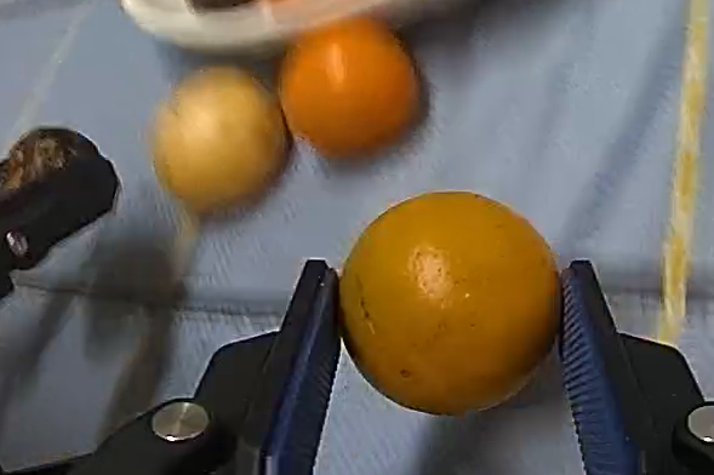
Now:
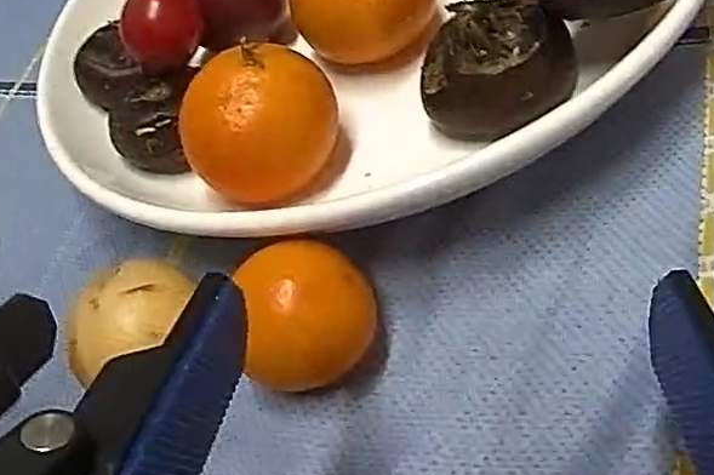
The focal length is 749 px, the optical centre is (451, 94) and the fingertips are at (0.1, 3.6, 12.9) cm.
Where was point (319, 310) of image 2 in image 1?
[367, 76]
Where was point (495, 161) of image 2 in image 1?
out of view
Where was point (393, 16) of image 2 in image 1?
out of view
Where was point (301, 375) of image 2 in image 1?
[355, 133]
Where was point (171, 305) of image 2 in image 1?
[243, 105]
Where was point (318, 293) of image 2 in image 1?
[364, 63]
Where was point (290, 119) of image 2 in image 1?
out of view
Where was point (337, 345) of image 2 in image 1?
[385, 105]
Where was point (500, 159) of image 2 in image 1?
out of view
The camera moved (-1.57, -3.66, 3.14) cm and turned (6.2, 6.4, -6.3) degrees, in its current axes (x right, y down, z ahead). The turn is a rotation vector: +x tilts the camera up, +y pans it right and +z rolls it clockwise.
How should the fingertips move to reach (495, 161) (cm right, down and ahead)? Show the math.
In image 1: out of view, so can't triangulate
Estimated depth ~ 16.7 cm
Right of the camera = (x - centre x) * depth / focal length = (495 - 451) * 16.7 / 749 = 1.0 cm
Down from the camera = (y - centre y) * depth / focal length = (161 - 94) * 16.7 / 749 = 1.5 cm
From the fingertips = (right, down, depth) - fingertips = (1.0, 1.5, 16.7) - (0.1, 3.6, 12.9) = (0.9, -2.1, 3.8) cm
If I closed now, would that point be between the fingertips? no
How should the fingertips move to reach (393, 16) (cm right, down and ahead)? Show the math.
In image 1: out of view, so can't triangulate
Estimated depth ~ 22.6 cm
Right of the camera = (x - centre x) * depth / focal length = (393 - 451) * 22.6 / 749 = -1.8 cm
Down from the camera = (y - centre y) * depth / focal length = (16 - 94) * 22.6 / 749 = -2.4 cm
From the fingertips = (right, down, depth) - fingertips = (-1.8, -2.4, 22.6) - (0.1, 3.6, 12.9) = (-1.9, -6.0, 9.7) cm
If I closed now, would that point be between the fingertips? no
